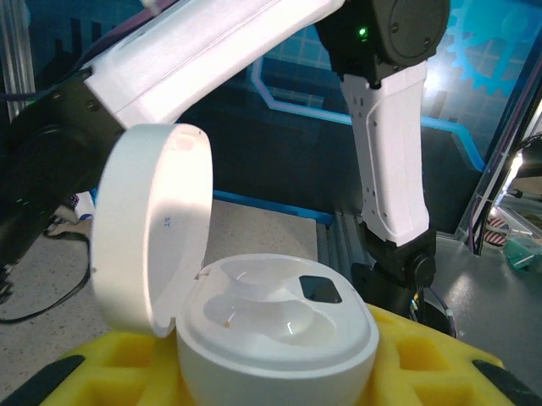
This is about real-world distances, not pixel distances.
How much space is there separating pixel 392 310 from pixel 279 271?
0.402 metres

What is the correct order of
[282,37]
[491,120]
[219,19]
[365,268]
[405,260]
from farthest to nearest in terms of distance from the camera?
[491,120] → [365,268] → [405,260] → [282,37] → [219,19]

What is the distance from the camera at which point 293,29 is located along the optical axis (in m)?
0.225

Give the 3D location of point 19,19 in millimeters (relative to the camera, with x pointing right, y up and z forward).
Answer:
(-501, 366, 651)

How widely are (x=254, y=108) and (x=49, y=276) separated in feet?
1.537

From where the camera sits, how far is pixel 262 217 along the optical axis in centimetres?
66.7

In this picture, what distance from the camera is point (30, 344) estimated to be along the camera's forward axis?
328mm

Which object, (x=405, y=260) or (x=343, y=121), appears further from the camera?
(x=343, y=121)

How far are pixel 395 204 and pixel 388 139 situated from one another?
3.10 inches

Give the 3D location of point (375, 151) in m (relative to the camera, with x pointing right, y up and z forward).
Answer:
(0.100, 0.048, 0.313)

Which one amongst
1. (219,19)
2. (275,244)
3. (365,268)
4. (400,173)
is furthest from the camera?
(275,244)

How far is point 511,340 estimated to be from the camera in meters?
0.465

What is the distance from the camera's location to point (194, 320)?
0.060m

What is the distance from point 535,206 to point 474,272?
1.983 ft

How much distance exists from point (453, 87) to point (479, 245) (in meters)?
0.329

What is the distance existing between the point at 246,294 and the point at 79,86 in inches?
6.96

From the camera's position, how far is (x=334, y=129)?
68.9 centimetres

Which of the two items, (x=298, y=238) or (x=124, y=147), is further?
(x=298, y=238)

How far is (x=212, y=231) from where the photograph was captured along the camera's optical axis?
586mm

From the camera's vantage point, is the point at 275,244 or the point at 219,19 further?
the point at 275,244

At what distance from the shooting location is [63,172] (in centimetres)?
18.9

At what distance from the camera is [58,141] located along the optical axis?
181mm

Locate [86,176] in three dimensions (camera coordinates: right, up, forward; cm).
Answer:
(-11.1, 1.6, 19.7)
